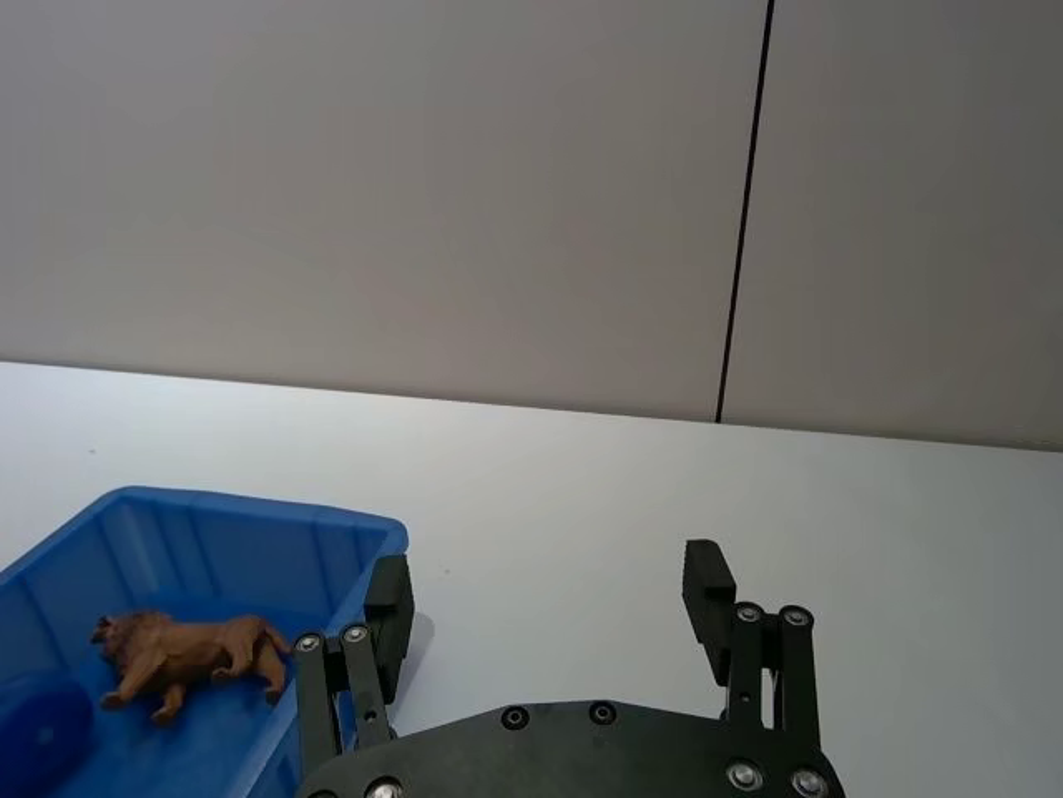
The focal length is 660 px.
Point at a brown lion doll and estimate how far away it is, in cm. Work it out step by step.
Pixel: (160, 655)
Opposite edges: (117, 668), (284, 668)
Size in pixels = 284 − 117 = 167 px
Actual size ≈ 7.7 cm
Distance from the camera = focal length × actual size / size in pixels = 660 × 7.7 / 167 = 30.4 cm
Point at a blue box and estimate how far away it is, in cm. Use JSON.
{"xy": [193, 556], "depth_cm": 36.5}
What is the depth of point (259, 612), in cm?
37.1
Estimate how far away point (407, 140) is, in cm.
50.7
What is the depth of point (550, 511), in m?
0.464
